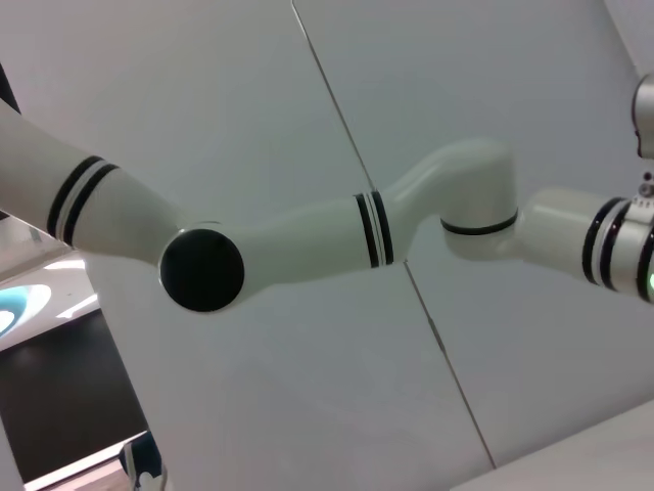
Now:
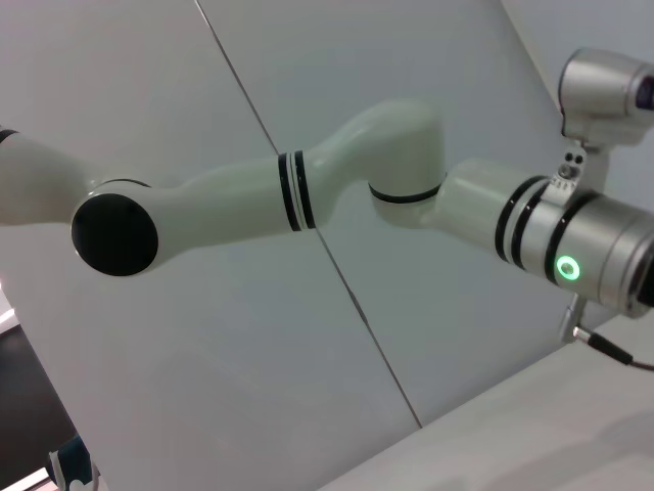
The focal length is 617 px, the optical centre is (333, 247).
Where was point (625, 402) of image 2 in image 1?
out of view
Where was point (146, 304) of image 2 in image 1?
[225, 312]
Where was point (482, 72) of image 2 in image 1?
[588, 97]
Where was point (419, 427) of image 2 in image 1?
[492, 466]
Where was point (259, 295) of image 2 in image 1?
[335, 313]
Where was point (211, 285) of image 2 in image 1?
[289, 299]
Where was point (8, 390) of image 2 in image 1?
[87, 368]
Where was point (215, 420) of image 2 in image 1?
[283, 435]
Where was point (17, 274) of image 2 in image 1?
[107, 274]
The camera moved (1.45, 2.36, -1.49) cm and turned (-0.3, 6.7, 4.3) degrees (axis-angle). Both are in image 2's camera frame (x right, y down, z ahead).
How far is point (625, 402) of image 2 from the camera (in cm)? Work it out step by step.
Same point in image 1: out of view, so can't triangulate
Depth by eye ~ 63.0 cm
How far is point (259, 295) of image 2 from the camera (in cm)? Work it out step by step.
Same point in image 1: (335, 313)
Lens distortion: small
With the camera's turn undone = (335, 313) rotated by (0.3, -6.7, -4.3) degrees = (268, 313)
Parallax in y = 313 - 295 = 18 px
Pixels from centre = 313 - 247 = 66 px
Depth = (focal length * move down - pixels from centre * move ahead) / parallax = (617 * 2.36 - 66 * (-1.49)) / 18 = (1456.12 - (-98.34)) / 18 = 1554.46 / 18 = 86.4 cm
